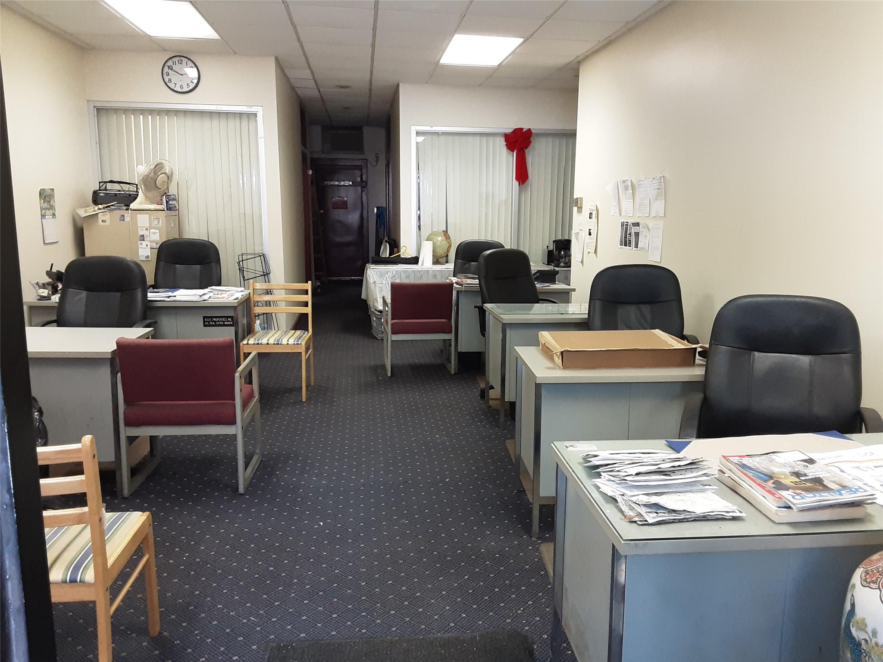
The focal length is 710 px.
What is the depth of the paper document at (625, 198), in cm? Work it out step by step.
Opposite edges: (625, 179), (628, 216)
Actual span ≈ 29.2 cm
Apparent span = sqrt((628 - 625)^2 + (216 - 179)^2) = 37 px
Depth = focal length * actual span / apparent span = 710 * 29.2 / 37 = 560.3 cm
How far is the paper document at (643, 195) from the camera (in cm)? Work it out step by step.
Opposite edges: (642, 178), (642, 217)
Actual span ≈ 28.2 cm
Apparent span = 217 - 178 = 39 px
Depth = focal length * actual span / apparent span = 710 * 28.2 / 39 = 513.4 cm
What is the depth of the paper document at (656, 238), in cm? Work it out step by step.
Opposite edges: (656, 220), (654, 262)
Actual span ≈ 28.7 cm
Apparent span = sqrt((656 - 654)^2 + (262 - 220)^2) = 42 px
Depth = focal length * actual span / apparent span = 710 * 28.7 / 42 = 485.2 cm
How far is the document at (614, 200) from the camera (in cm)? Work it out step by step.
Opposite edges: (612, 181), (616, 216)
Actual span ≈ 28.3 cm
Apparent span = sqrt((616 - 612)^2 + (216 - 181)^2) = 35 px
Depth = focal length * actual span / apparent span = 710 * 28.3 / 35 = 574.1 cm
